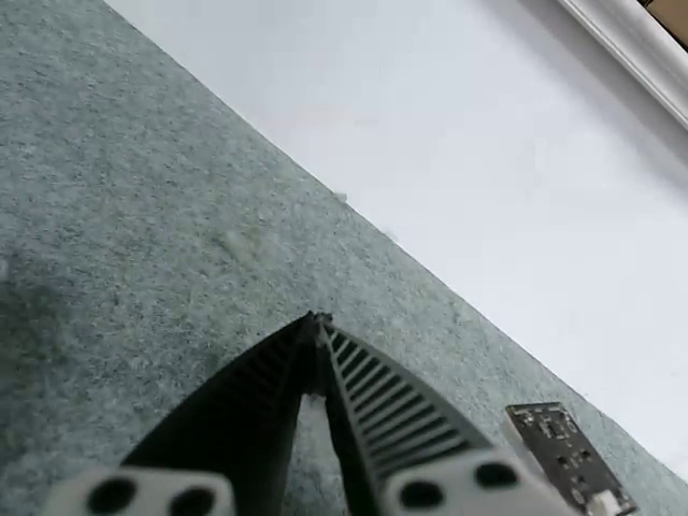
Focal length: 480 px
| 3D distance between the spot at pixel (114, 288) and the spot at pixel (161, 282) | 3 centimeters. |
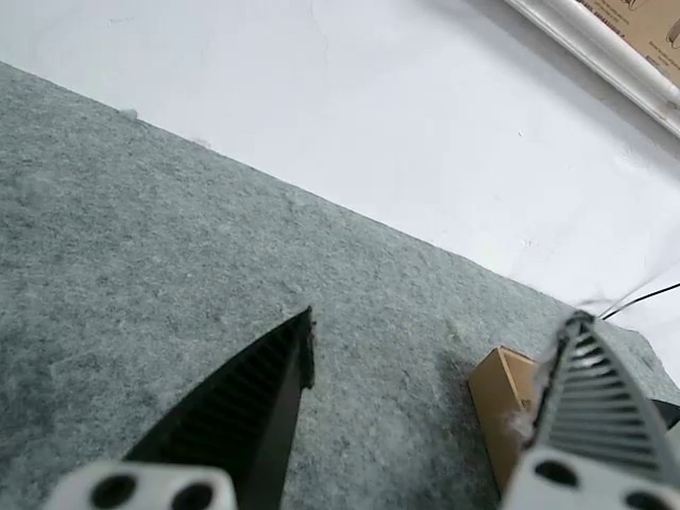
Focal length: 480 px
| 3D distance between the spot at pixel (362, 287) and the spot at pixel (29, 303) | 25 centimeters. |
